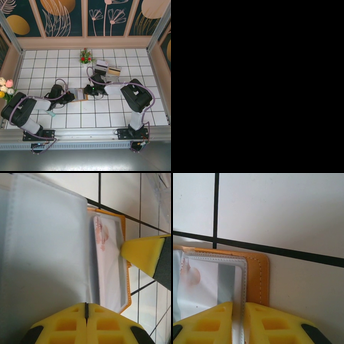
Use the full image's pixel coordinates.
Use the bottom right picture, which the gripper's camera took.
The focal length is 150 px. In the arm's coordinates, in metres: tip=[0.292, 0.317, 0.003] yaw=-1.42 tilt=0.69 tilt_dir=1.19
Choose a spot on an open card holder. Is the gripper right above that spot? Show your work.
Open card holder: pixel (258, 275)
Where the gripper would land: (242, 309)
Gap right in the image ≈ 0.013 m
Gap up in the image ≈ 0.024 m
Image right, in the arm's axes = (cos(yaw), sin(yaw)) = (cos(-1.42), sin(-1.42)) = (0.150, -0.989)
Image up, in the arm's axes = (-sin(yaw), cos(yaw)) = (0.989, 0.150)
Move = gap right · image right + gap up · image up = 0.013 · (0.150, -0.989) + 0.024 · (0.989, 0.150) = (0.026, -0.009) m
Target = tip + move = (0.292, 0.317) + (0.026, -0.009) = (0.318, 0.308) m
Distance to move = √(0.026² + (-0.009)²) = 0.028 m
Lined up (within 0.02 m)? 0.028 ≥ 0.02, so no
